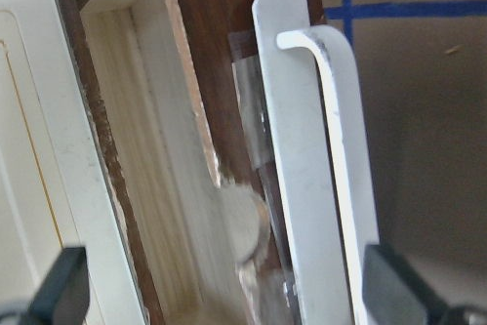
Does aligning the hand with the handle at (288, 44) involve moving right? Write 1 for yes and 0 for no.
1
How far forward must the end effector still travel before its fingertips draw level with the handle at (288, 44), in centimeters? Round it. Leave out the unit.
4
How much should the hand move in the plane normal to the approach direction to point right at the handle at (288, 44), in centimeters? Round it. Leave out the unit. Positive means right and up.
(3, 7)
